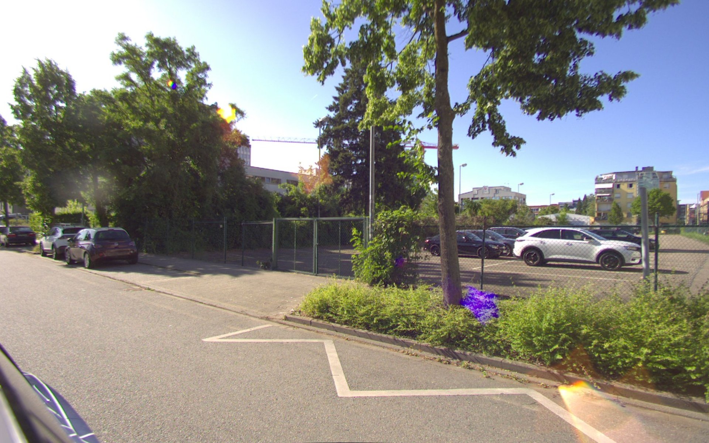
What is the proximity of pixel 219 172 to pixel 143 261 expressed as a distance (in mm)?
10454

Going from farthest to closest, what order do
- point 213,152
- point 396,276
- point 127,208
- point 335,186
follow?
point 335,186 > point 127,208 > point 213,152 > point 396,276

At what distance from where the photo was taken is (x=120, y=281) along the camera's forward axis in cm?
1101

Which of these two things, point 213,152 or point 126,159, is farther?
point 126,159

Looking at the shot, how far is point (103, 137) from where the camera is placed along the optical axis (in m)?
20.9

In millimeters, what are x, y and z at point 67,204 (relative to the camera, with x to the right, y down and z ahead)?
(-15212, -813, 19907)

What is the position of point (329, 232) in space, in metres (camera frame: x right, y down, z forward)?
(-1.61, 0.95, 30.83)

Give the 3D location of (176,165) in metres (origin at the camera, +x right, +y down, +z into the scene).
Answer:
(-9.80, -3.00, 20.95)

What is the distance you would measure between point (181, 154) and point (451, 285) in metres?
17.2

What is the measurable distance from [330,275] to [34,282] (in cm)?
868

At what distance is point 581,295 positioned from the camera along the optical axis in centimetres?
839

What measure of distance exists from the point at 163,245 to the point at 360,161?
21149mm

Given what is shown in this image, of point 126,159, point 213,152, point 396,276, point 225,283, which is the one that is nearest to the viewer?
point 396,276

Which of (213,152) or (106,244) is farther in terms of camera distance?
(213,152)

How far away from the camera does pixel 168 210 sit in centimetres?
2096

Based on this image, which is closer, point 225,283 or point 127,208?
point 225,283

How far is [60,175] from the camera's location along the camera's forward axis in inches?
801

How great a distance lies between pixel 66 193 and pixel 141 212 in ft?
12.7

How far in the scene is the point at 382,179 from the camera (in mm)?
37476

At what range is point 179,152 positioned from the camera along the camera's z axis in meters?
21.0

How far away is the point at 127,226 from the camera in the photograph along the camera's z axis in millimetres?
21419

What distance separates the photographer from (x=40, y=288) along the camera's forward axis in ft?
31.7

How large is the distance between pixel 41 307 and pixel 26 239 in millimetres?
24799
